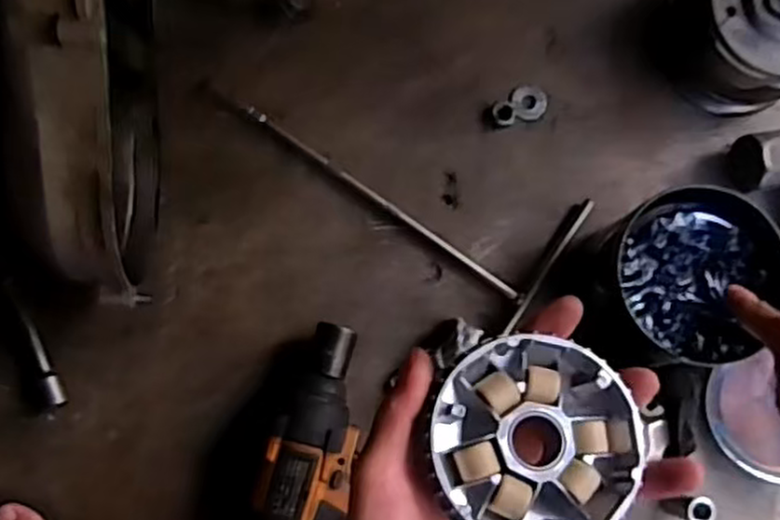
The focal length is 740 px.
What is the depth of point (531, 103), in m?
0.584
